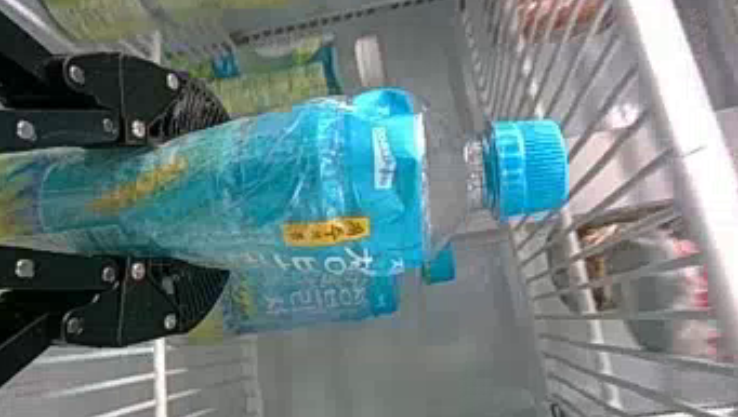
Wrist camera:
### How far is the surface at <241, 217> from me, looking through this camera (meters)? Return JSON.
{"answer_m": 0.118}

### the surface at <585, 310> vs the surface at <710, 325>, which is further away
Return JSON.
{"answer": "surface at <585, 310>"}

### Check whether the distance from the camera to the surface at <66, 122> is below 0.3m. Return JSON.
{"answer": true}

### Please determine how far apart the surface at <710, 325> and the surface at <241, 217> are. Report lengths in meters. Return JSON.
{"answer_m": 0.174}

